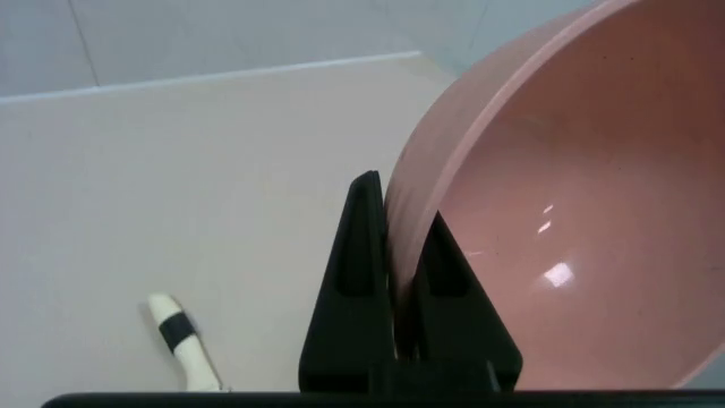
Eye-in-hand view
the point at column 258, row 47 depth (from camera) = 63.1 centimetres.
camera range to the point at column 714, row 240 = 14.1 centimetres.
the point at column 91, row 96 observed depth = 51.8 centimetres.
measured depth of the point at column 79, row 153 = 46.8 centimetres.
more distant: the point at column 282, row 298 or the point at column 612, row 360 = The point at column 282, row 298.
